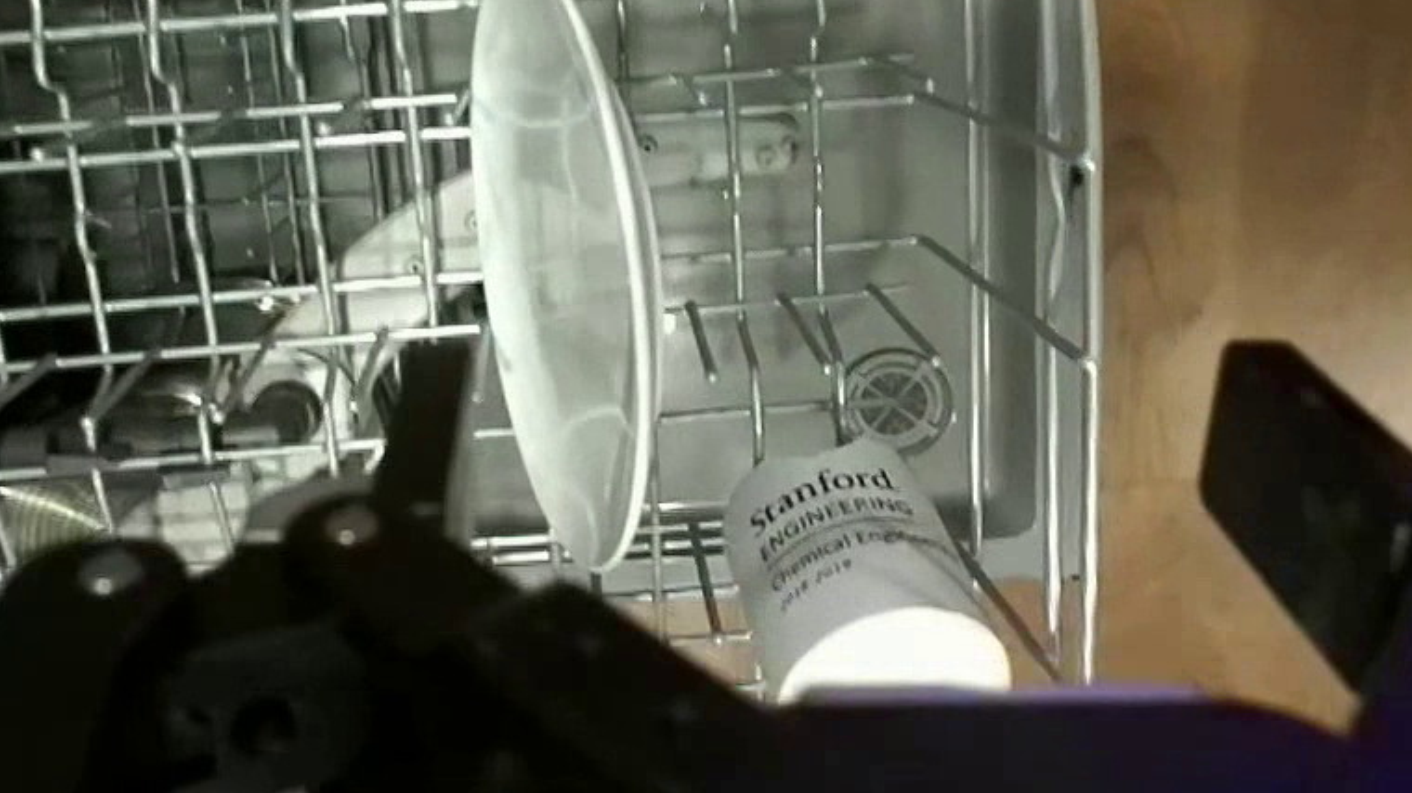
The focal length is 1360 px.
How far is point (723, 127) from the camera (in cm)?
53.6
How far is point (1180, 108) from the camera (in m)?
1.11
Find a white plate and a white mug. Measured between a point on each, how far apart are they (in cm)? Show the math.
White plate: at (558, 173), depth ~ 44.1 cm
White mug: at (862, 610), depth ~ 44.6 cm
Difference across the image ~ 17.4 cm
Depth difference = 44.6 - 44.1 = 0.5 cm
Total distance = sqrt(difference across the image**2 + depth difference**2) = sqrt(17.4**2 + 0.5**2) = 17.4 cm
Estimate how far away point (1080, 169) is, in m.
0.39
